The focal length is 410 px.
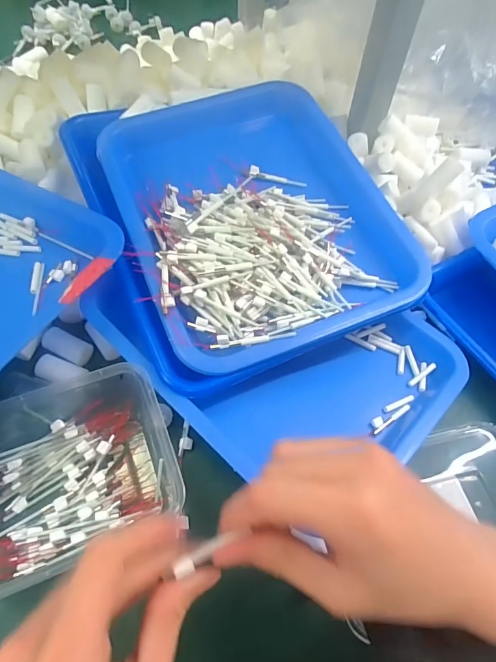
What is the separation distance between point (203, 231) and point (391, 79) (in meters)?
0.258

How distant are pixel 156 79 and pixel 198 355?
1.199ft

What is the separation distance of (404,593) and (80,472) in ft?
0.785

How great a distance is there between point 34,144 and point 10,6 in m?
0.693

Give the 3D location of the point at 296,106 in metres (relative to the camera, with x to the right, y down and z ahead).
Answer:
(0.050, -0.231, 0.426)

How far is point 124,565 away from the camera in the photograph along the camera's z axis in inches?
6.11

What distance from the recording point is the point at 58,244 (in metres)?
0.363

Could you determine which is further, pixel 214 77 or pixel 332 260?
pixel 214 77

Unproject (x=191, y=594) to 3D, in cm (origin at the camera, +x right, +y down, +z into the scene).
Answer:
(-2.5, 11.5, 18.0)

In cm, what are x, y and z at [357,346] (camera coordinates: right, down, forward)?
(10.1, 1.4, 38.3)

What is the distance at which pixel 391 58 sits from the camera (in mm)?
398

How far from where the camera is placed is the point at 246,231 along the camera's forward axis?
0.343 metres

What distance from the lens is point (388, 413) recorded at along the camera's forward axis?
33.8 cm

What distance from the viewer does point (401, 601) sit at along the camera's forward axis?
16.8cm

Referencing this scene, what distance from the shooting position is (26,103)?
1.448 ft

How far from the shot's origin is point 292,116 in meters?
0.428

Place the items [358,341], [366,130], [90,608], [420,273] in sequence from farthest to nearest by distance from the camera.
[366,130] > [358,341] > [420,273] > [90,608]

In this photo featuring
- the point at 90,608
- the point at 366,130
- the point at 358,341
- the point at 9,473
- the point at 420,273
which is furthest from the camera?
the point at 366,130

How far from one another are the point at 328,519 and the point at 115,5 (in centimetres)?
90.6

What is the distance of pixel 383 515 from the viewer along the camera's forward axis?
15.8 centimetres

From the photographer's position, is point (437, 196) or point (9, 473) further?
point (437, 196)

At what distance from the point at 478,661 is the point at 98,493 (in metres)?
0.245
